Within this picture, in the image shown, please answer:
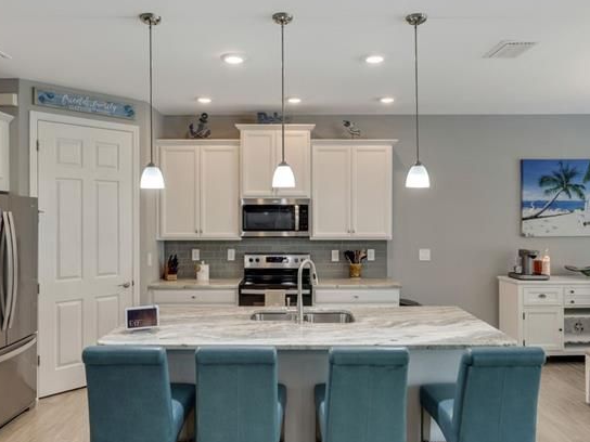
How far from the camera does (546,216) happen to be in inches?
225

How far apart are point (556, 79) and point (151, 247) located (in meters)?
4.14

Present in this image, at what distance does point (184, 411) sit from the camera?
2.66m

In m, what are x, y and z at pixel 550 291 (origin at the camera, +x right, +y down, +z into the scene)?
(2.68, 0.75, 5.27)

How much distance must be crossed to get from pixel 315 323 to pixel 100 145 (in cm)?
284

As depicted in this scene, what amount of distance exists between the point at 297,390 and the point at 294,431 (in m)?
0.26

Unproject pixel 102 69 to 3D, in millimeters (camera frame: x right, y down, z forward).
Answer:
(-1528, -1201, 4006)

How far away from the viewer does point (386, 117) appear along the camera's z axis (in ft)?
18.9

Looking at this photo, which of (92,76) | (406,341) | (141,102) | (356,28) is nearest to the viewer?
(406,341)

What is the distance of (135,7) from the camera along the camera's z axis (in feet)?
9.22

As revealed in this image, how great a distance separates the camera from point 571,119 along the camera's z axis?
5776 millimetres

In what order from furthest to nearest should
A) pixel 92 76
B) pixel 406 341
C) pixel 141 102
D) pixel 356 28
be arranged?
pixel 141 102 → pixel 92 76 → pixel 356 28 → pixel 406 341

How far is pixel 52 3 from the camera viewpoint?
2.77 metres

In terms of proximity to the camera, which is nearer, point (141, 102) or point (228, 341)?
point (228, 341)

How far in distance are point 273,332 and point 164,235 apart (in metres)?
2.91

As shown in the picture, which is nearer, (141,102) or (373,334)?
(373,334)

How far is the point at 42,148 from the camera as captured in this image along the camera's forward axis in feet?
14.2

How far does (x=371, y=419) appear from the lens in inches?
94.3

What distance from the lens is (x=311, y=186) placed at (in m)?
5.35

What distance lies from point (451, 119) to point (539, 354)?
12.9 feet

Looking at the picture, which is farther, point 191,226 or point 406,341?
point 191,226

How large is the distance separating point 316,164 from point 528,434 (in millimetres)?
3484

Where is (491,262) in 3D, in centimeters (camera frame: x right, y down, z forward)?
(225, 48, 574)
